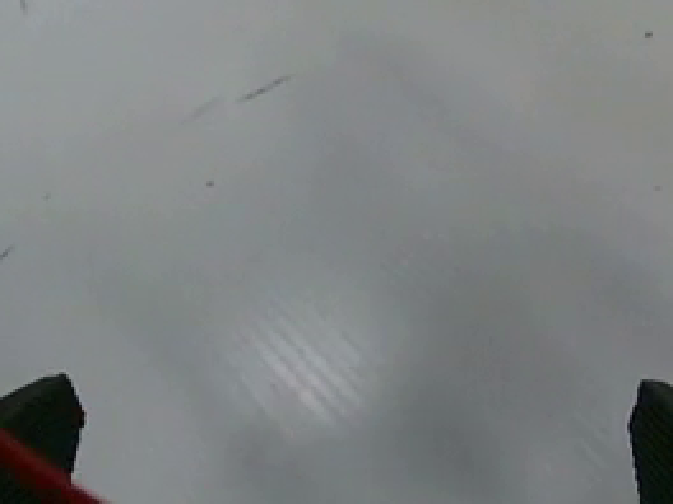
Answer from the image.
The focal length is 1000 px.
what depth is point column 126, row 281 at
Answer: Its depth is about 15.8 inches.
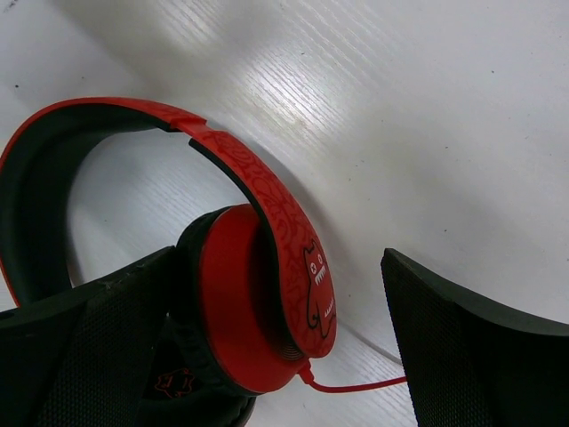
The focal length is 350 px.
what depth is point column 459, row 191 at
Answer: Its depth is about 7.4 inches.
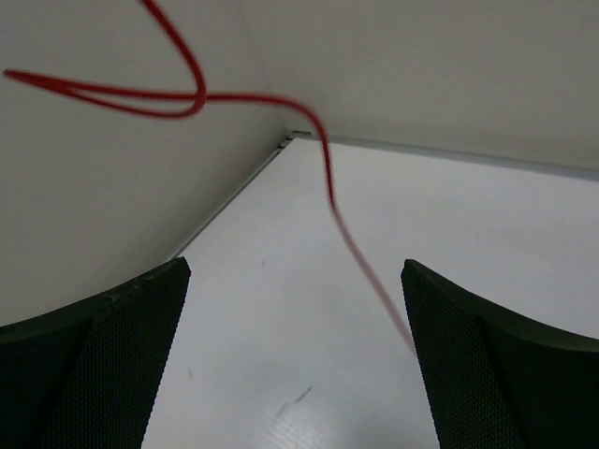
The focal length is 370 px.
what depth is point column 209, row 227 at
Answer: Its depth is about 24.6 inches.
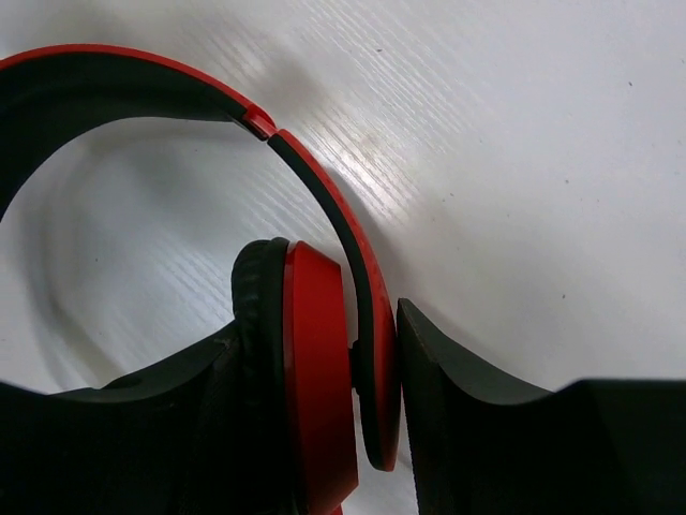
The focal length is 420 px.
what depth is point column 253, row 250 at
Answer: Its depth is about 5.2 inches.
